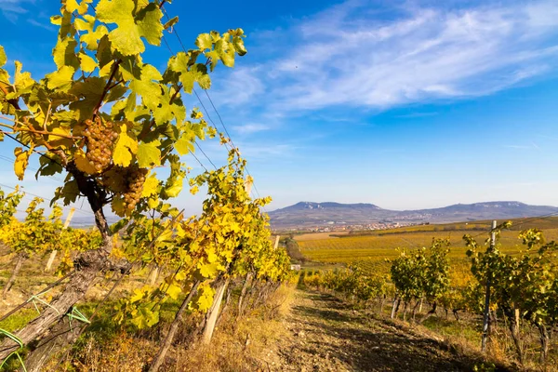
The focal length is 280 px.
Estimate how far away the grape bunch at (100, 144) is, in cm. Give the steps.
Opposite edges: (103, 118), (95, 171)
Physical size ≈ 22.4 cm
Apparent size = sqrt((103 - 95)^2 + (171 - 118)^2) = 54 px
Depth = focal length * physical size / apparent size = 280 * 22.4 / 54 = 116.1 cm
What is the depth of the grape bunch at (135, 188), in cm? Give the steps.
Opposite edges: (138, 166), (127, 215)
Physical size ≈ 25.0 cm
Apparent size = sqrt((138 - 127)^2 + (215 - 166)^2) = 50 px
Depth = focal length * physical size / apparent size = 280 * 25.0 / 50 = 140.0 cm
